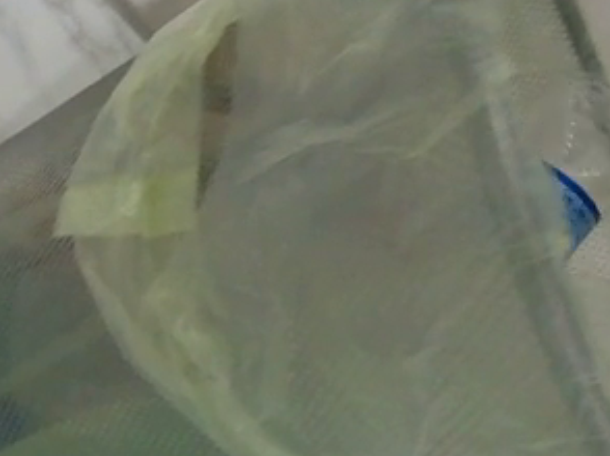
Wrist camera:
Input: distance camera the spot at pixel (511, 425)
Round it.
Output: Roughly 0.21 m from the viewpoint.
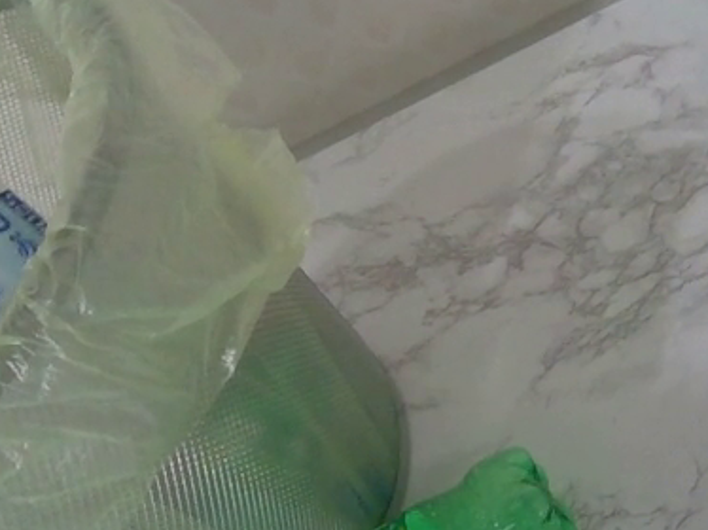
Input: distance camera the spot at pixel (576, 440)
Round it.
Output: Roughly 0.40 m from the viewpoint.
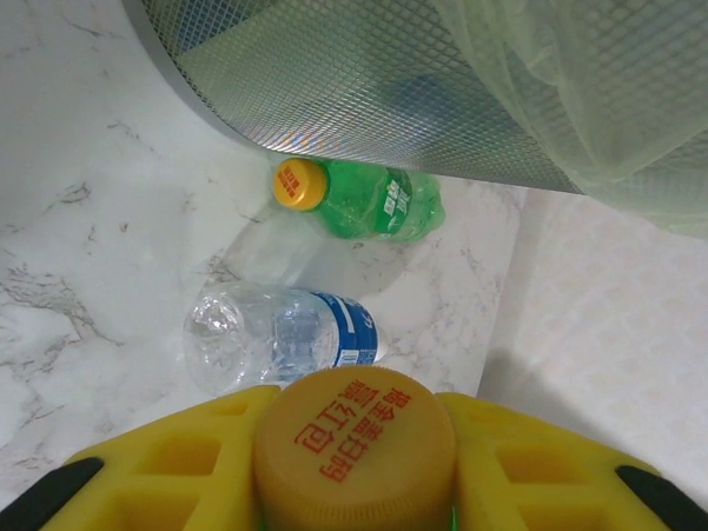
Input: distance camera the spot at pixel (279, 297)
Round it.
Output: Roughly 0.31 m from the viewpoint.
